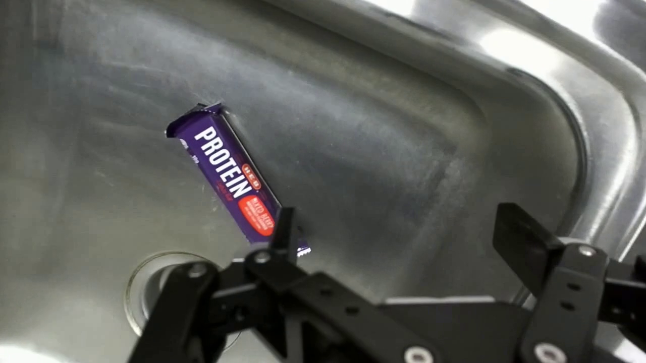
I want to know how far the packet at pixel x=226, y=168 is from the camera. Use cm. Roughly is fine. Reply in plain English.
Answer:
The packet at pixel x=226, y=168 appears at a camera distance of 28 cm.
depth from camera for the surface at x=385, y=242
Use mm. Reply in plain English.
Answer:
Seen from the camera, the surface at x=385, y=242 lies at a depth of 311 mm.
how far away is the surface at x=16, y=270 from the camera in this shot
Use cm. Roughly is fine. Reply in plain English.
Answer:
In camera coordinates, the surface at x=16, y=270 has a depth of 34 cm.
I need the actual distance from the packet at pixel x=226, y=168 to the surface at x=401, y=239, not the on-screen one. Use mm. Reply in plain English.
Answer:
As the crow flies, the packet at pixel x=226, y=168 to the surface at x=401, y=239 is 154 mm.
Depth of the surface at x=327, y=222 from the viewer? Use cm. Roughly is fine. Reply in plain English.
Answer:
The surface at x=327, y=222 appears at a camera distance of 31 cm.
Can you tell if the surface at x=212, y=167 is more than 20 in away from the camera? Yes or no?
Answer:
no
